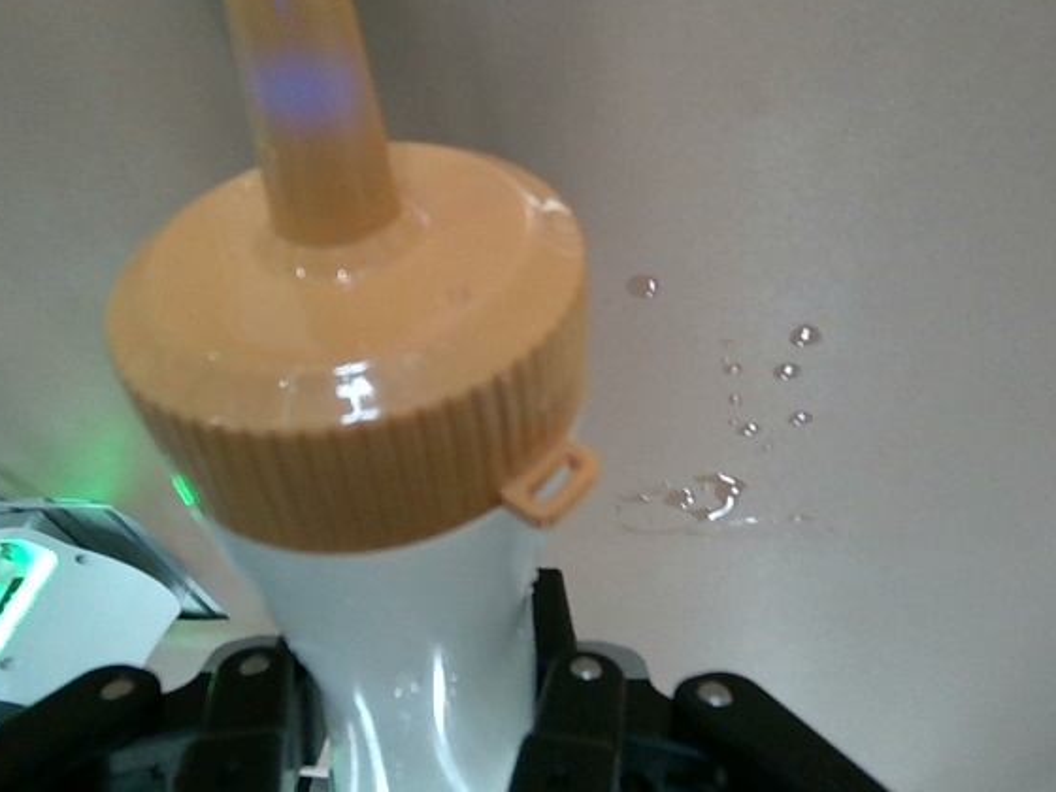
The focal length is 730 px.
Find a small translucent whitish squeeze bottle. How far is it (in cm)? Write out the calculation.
Location: (346, 338)
Opposite edges: (113, 351), (583, 327)
Size in the image = √((583 - 113)² + (351 - 327)²) = 471 px
Actual size ≈ 5.1 cm
Distance from the camera = focal length × actual size / size in the image = 730 × 5.1 / 471 = 7.9 cm
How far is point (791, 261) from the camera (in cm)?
28.6
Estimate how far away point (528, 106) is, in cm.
25.1
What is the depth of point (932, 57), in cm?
22.3
